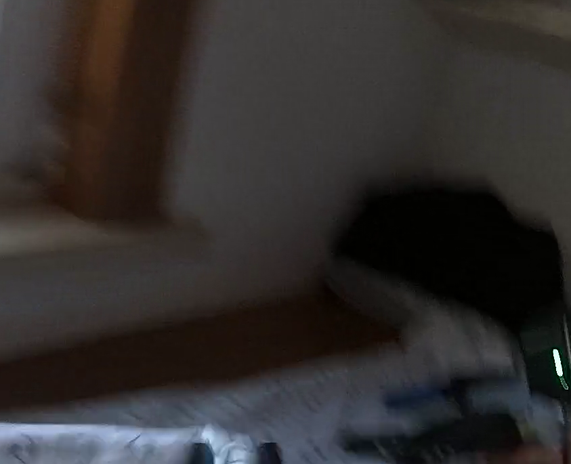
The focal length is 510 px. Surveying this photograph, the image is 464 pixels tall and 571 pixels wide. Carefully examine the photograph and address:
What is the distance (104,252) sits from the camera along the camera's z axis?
394 millimetres

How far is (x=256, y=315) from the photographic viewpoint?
1.923 feet

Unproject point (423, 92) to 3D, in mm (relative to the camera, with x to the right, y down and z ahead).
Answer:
(220, -228, 772)

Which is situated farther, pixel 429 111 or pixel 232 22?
pixel 429 111

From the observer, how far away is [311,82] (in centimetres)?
57.6

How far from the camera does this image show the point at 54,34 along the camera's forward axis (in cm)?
43.2

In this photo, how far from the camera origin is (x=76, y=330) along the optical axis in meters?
0.43

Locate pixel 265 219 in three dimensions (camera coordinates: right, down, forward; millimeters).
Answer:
(-23, -15, 588)

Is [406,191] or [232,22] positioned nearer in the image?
[232,22]

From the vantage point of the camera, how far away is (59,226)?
1.303 ft

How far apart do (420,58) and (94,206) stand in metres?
0.55

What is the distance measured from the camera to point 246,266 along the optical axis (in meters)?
0.59

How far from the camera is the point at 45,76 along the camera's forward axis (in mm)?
438

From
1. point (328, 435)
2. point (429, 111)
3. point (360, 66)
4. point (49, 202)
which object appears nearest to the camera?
point (328, 435)

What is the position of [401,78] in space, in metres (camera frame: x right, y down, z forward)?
(0.171, -0.230, 0.714)

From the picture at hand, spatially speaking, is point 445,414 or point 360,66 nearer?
point 445,414

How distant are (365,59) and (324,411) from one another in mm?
448

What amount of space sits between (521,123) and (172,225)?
0.62 m

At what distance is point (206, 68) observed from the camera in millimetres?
460

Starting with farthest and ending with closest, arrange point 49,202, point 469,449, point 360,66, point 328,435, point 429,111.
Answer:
point 429,111 → point 360,66 → point 49,202 → point 328,435 → point 469,449

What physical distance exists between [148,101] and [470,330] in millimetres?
452

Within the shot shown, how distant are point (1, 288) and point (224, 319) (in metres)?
0.26

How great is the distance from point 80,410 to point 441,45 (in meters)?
0.74
